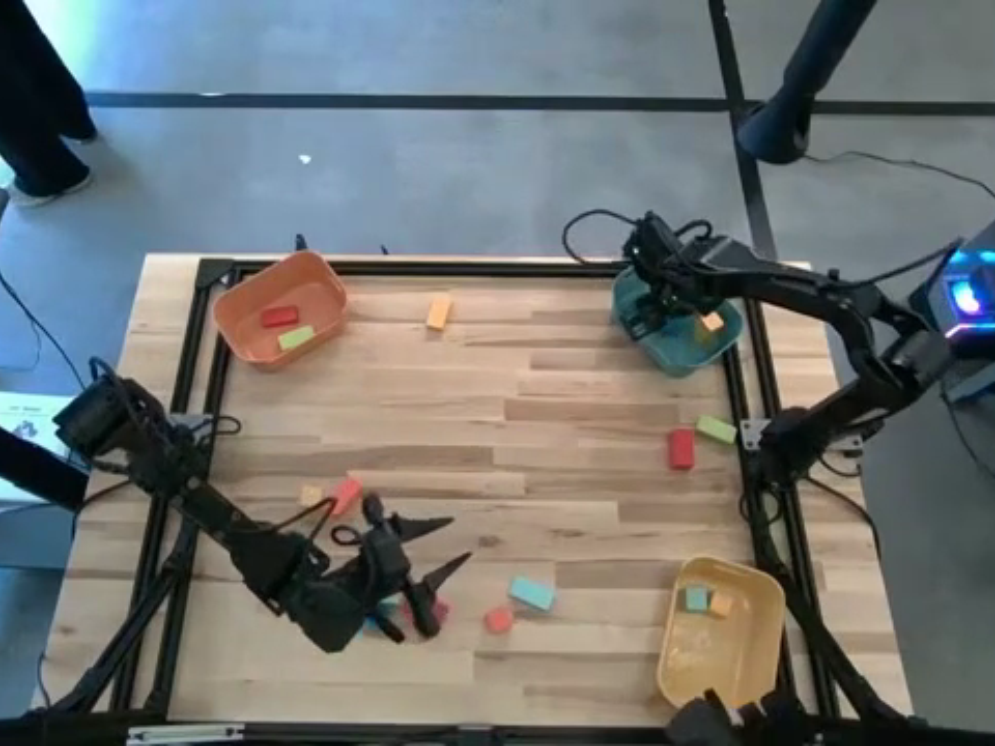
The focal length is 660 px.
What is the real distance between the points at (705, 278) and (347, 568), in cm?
56.0
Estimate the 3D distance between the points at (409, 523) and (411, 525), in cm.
0.4
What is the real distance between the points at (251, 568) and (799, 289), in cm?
67.9
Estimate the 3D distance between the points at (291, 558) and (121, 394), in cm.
25.3
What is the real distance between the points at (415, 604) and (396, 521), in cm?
9.9
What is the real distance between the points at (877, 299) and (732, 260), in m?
0.167
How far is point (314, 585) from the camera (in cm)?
72.8
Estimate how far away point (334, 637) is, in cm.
67.2
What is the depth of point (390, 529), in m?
0.811
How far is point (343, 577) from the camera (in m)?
0.763
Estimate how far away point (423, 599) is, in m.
0.767
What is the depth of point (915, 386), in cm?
67.1
